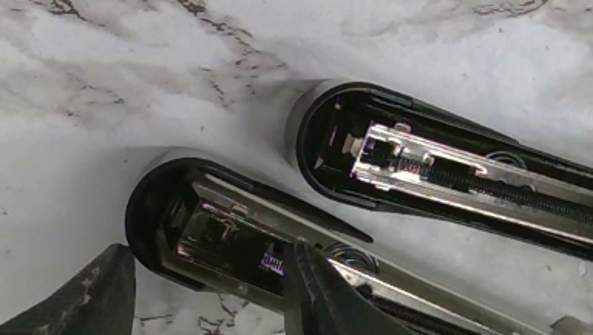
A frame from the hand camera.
| pixel (x=158, y=138) depth | 16 centimetres |
| pixel (x=247, y=175) range from camera | 17 centimetres |
| distance camera to pixel (x=44, y=3) | 15 centimetres |
| est. distance pixel (x=247, y=175) to pixel (x=44, y=3) | 6 centimetres |
| pixel (x=513, y=142) depth (from camera) | 17 centimetres |
